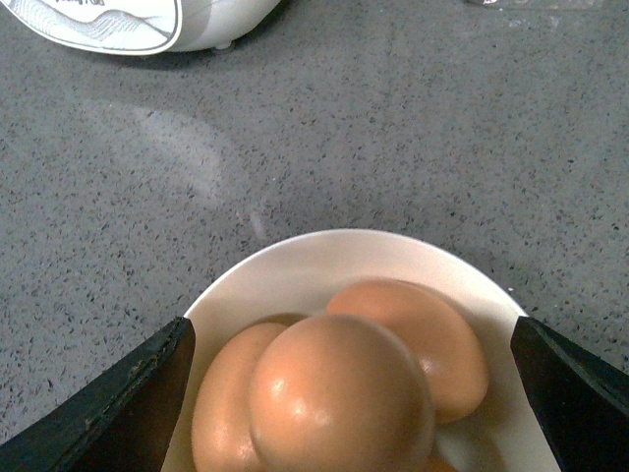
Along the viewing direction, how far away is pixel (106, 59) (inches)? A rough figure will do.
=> Depth: 12 inches.
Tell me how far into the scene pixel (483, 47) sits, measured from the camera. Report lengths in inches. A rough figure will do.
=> Close to 10 inches.
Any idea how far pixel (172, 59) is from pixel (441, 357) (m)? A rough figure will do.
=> I get 0.28 metres.
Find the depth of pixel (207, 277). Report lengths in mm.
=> About 183 millimetres.
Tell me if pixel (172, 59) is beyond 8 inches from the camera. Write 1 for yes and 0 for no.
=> 1
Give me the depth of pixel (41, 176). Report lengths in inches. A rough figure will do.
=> 9 inches, roughly.
